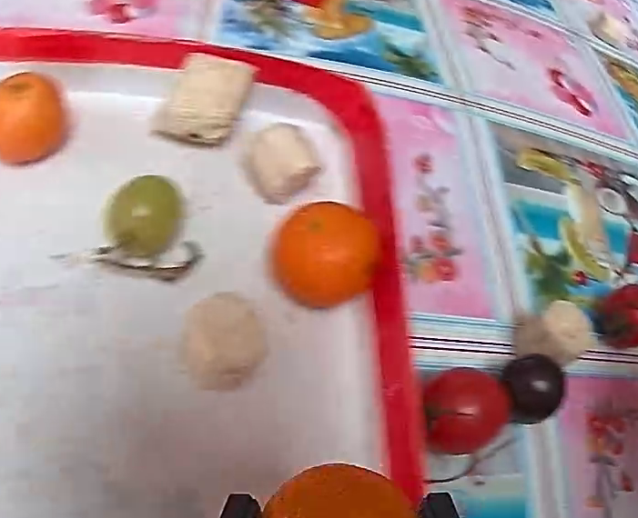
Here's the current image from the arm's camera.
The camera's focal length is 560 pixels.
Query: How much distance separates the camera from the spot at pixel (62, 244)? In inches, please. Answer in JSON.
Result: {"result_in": 7.3}
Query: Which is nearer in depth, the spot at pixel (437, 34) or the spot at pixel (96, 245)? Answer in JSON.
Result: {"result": "spot at pixel (96, 245)"}
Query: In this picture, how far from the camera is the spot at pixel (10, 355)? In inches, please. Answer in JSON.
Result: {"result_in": 6.3}
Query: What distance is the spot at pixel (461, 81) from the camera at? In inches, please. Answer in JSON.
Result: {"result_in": 12.5}
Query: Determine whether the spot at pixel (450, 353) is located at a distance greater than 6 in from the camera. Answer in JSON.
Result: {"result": true}
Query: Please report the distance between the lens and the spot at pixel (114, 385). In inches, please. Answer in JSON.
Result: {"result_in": 6.5}
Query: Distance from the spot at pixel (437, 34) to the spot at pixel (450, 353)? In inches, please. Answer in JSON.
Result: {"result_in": 8.9}
